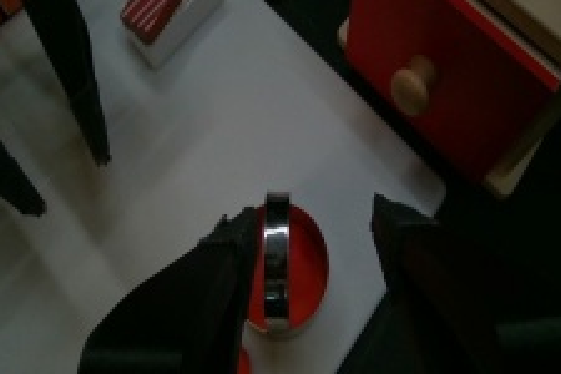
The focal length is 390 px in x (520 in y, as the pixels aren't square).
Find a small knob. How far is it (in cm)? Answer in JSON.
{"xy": [410, 86], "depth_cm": 21.8}
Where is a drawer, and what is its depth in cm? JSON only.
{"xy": [447, 66], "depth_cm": 21.3}
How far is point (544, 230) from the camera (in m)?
0.247
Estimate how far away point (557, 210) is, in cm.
25.1
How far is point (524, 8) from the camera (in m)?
0.174
